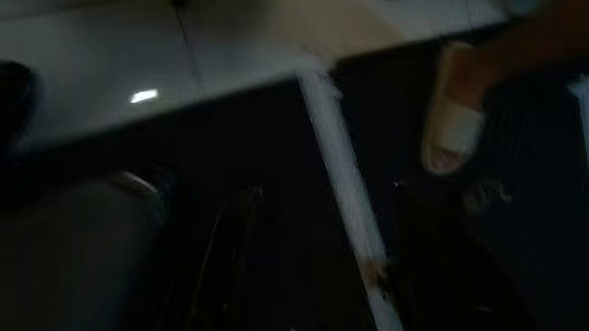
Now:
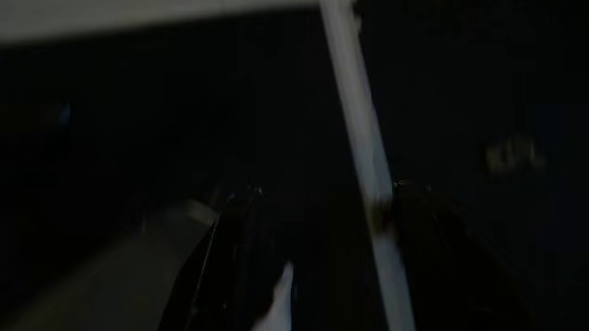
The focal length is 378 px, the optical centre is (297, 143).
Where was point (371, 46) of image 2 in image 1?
[350, 112]
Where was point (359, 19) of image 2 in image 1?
[337, 86]
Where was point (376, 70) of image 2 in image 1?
[358, 135]
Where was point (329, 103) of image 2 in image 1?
[317, 174]
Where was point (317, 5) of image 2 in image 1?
[295, 77]
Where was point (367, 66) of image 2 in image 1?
[349, 131]
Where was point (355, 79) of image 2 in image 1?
[339, 146]
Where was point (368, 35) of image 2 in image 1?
[347, 101]
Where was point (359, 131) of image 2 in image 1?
[347, 196]
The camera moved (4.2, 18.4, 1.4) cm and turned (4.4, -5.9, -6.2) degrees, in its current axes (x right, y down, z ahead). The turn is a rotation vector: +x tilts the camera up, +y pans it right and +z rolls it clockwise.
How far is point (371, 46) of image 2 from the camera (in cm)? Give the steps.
In image 1: (350, 112)
Lens distortion: small
Corrected for the turn = (350, 112) rotated by (-4.4, 5.9, 6.2) degrees = (392, 149)
Disparity in y = 149 - 46 = 103 px
Pixels from centre = 149 - 143 = 6 px
Depth = (focal length * move down - pixels from centre * move ahead) / disparity = (378 * 18.4 - 6 * 1.4) / 103 = (6955.2 - 8.4) / 103 = 6946.8 / 103 = 67.4 cm
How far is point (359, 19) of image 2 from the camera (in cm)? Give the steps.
In image 1: (337, 86)
Lens distortion: small
Corrected for the turn = (337, 86) rotated by (-4.4, 5.9, 6.2) degrees = (381, 121)
Disparity in y = 121 - 19 = 102 px
Pixels from centre = 121 - 143 = -22 px
Depth = (focal length * move down - pixels from centre * move ahead) / disparity = (378 * 18.4 - (-22) * 1.4) / 102 = (6955.2 - (-30.8)) / 102 = 6986 / 102 = 68.5 cm
